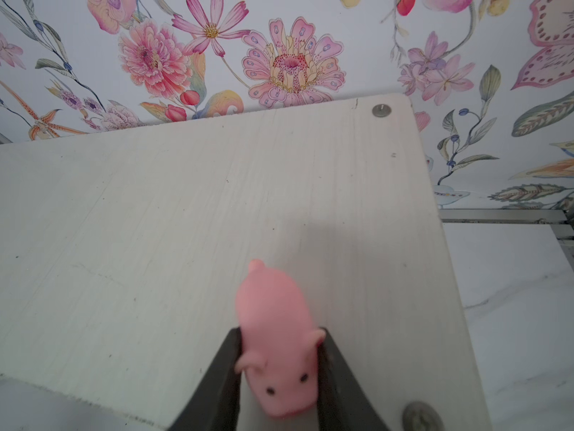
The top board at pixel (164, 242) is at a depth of 150 millimeters.
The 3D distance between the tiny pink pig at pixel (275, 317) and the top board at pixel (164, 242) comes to 97 millimeters.
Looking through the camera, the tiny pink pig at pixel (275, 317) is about 88 millimeters away.
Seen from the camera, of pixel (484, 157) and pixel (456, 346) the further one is pixel (484, 157).
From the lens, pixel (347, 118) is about 174 millimeters away.
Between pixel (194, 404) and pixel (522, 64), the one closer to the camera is pixel (194, 404).
